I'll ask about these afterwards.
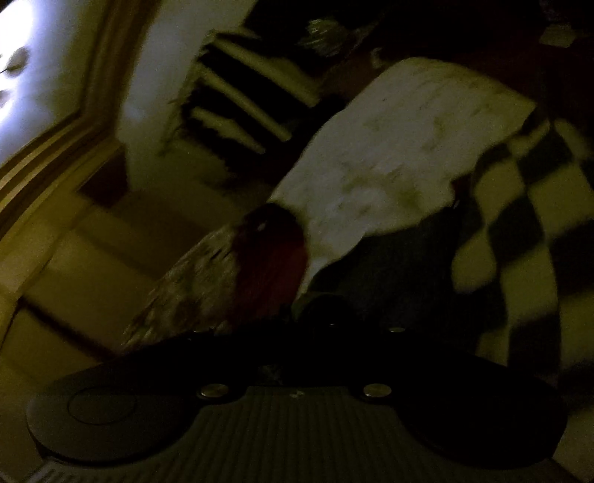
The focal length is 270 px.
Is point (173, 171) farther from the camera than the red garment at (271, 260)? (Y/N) Y.
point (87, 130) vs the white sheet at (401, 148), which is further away point (87, 130)
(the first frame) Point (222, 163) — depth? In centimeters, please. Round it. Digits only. 198
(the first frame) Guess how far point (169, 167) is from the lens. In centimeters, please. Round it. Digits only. 224
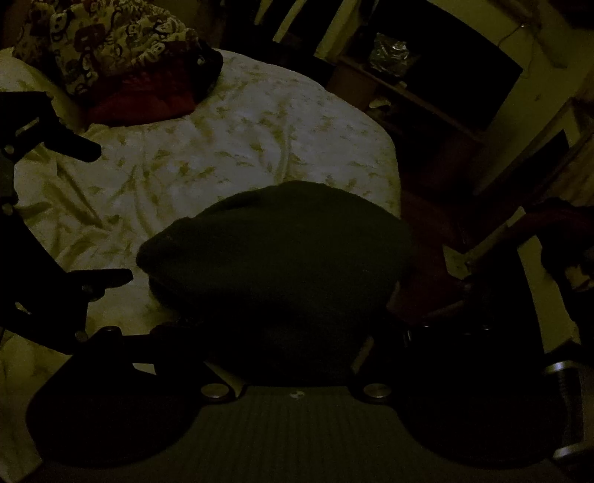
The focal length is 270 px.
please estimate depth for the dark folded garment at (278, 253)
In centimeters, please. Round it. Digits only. 23
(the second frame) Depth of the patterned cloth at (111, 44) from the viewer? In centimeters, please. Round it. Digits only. 40
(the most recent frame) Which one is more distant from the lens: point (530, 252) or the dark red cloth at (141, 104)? point (530, 252)
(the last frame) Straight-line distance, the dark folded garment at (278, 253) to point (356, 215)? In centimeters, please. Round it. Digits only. 11
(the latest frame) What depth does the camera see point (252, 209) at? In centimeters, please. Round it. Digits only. 31
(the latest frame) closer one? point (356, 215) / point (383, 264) point (383, 264)
